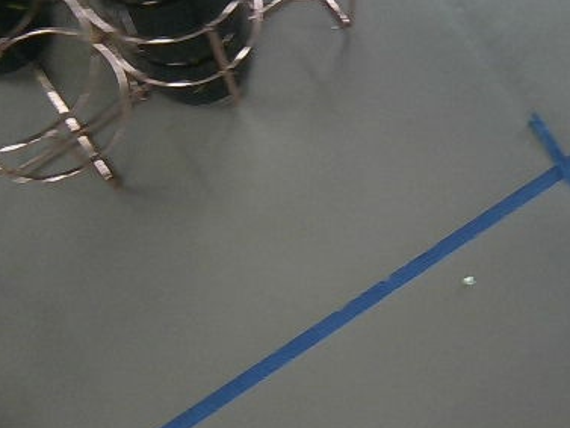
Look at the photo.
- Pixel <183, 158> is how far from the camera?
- It's about 45.6 cm away.
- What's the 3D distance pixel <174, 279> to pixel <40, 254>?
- Somewhere around 8.4 cm.
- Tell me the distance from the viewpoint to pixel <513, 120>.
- That's 44.9 cm.
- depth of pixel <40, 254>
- 45.0 cm from the camera.
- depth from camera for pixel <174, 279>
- Roughly 44.3 cm from the viewpoint.
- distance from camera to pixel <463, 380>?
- Looks like 42.2 cm.
